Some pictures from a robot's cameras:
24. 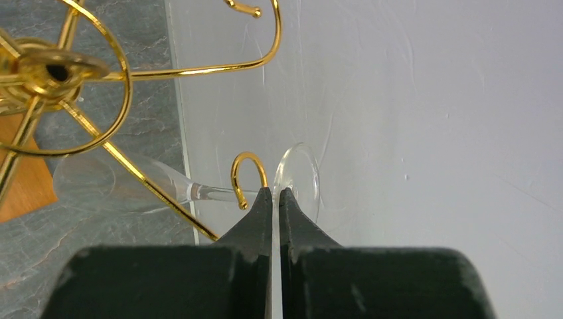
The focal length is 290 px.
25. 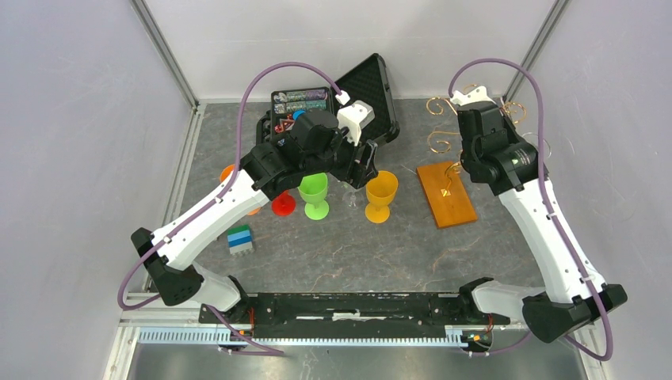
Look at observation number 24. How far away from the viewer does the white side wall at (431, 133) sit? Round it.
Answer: 0.32 m
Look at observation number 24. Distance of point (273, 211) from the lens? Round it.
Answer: 0.11 m
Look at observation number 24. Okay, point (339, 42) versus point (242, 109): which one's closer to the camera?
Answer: point (339, 42)
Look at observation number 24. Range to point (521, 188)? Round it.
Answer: 0.29 m
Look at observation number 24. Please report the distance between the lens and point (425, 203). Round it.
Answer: 0.34 m
